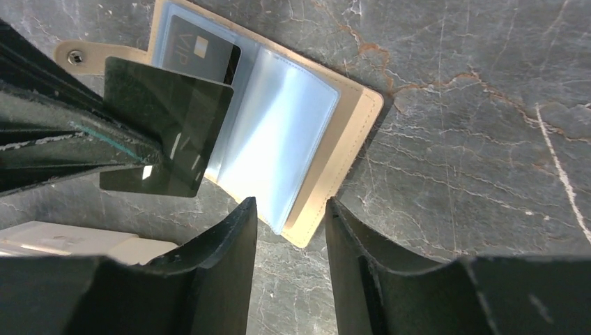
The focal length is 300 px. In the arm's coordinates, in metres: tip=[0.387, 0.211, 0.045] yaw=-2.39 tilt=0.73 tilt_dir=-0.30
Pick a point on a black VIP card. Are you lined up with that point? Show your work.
Black VIP card: pixel (202, 55)
Going straight down, the gripper lands at: (307, 188)
Gap right in the picture ≈ -0.073 m
Gap up in the picture ≈ 0.074 m
Picture right, in the arm's axes = (cos(yaw), sin(yaw)) = (cos(-2.39), sin(-2.39)) = (-0.731, -0.683)
Picture up, in the arm's axes = (-sin(yaw), cos(yaw)) = (0.683, -0.731)
Move = gap right * picture right + gap up * picture up = -0.073 * (-0.731, -0.683) + 0.074 * (0.683, -0.731) = (0.104, -0.004) m
Target = tip + move = (0.387, 0.211) + (0.104, -0.004) = (0.491, 0.207) m
Distance to move = sqrt(0.104^2 + (-0.004)^2) = 0.104 m
Lined up (within 0.02 m)? 0.104 >= 0.02, so no
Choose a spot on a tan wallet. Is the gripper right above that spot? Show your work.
Tan wallet: pixel (359, 104)
Going straight down, the gripper lands at: (307, 188)
Gap right in the picture ≈ 0.026 m
Gap up in the picture ≈ 0.047 m
Picture right, in the arm's axes = (cos(yaw), sin(yaw)) = (cos(-2.39), sin(-2.39)) = (-0.731, -0.683)
Picture up, in the arm's axes = (-sin(yaw), cos(yaw)) = (0.683, -0.731)
Move = gap right * picture right + gap up * picture up = 0.026 * (-0.731, -0.683) + 0.047 * (0.683, -0.731) = (0.013, -0.052) m
Target = tip + move = (0.387, 0.211) + (0.013, -0.052) = (0.400, 0.159) m
Distance to move = sqrt(0.013^2 + (-0.052)^2) = 0.054 m
Lined up (within 0.02 m)? 0.054 >= 0.02, so no
